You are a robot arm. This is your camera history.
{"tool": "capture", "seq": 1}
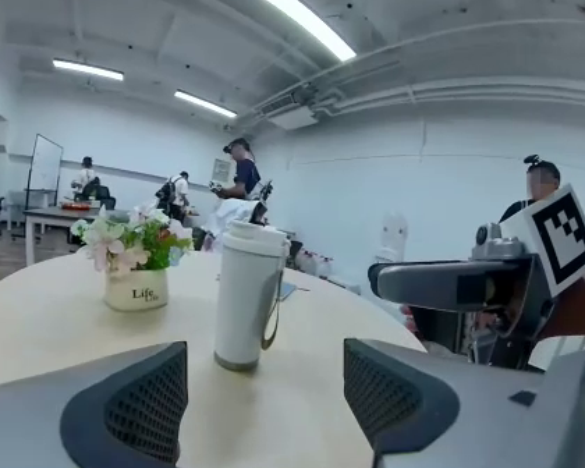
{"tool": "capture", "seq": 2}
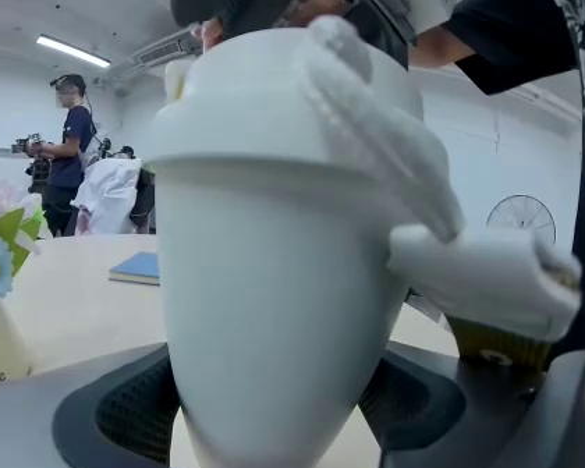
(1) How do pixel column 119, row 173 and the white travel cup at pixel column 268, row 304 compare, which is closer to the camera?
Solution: The white travel cup at pixel column 268, row 304
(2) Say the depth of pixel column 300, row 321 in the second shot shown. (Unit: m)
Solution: Around 0.04 m
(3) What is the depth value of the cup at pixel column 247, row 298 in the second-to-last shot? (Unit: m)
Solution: Around 0.24 m
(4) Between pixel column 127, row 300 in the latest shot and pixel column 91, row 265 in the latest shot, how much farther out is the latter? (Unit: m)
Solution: Around 0.07 m
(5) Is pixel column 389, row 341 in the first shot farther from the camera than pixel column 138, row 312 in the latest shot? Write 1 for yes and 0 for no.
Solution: 1
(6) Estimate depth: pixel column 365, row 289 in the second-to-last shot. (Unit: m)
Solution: Around 2.91 m
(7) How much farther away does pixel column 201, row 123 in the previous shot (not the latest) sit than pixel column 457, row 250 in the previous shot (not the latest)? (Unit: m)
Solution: Around 2.43 m
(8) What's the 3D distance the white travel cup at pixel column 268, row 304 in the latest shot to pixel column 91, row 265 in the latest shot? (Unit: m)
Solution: Around 0.49 m
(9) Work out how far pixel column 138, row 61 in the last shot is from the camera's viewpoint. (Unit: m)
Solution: Around 2.43 m
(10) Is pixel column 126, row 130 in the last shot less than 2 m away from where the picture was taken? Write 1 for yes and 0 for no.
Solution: 0
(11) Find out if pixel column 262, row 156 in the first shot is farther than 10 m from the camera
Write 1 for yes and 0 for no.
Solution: 0
